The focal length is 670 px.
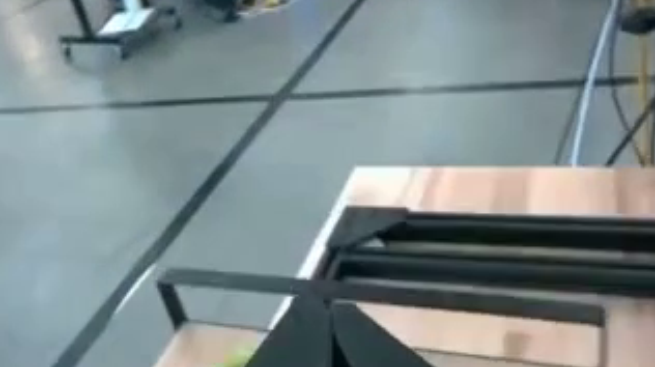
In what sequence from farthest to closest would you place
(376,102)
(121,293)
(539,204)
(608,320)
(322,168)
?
(376,102), (322,168), (121,293), (539,204), (608,320)

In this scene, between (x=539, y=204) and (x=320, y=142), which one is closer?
(x=539, y=204)

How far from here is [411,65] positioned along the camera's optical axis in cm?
324.5

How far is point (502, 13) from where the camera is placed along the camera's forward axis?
3596 millimetres

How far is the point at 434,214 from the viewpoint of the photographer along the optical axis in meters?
0.628

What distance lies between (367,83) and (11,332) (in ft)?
6.150

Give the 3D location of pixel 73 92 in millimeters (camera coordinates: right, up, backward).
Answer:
(-1489, 534, -3826)

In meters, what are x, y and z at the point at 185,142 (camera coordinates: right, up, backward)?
(-0.644, 0.185, -2.987)

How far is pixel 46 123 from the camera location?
3493 millimetres

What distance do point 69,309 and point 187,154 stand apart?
980 mm

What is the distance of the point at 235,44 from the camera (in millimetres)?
3985

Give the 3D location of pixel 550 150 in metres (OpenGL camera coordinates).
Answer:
(0.765, 0.112, -2.419)

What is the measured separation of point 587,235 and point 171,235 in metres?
1.969

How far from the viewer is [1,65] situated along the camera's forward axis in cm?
455.6

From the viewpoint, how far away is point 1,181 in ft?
9.829

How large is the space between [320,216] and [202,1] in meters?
3.057

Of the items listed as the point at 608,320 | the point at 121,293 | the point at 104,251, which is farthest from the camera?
the point at 104,251

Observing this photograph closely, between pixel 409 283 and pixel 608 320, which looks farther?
pixel 409 283

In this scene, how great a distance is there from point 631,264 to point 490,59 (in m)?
2.740

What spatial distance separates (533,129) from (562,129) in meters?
0.099

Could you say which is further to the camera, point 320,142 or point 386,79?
point 386,79

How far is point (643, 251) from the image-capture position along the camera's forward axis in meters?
0.544

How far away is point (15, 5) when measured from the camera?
543.1cm
